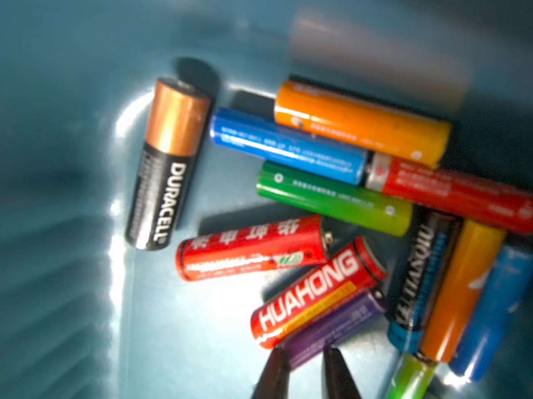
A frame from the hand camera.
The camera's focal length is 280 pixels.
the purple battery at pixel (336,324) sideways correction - 1.1 centimetres right
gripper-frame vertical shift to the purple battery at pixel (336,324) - 2.1 centimetres up
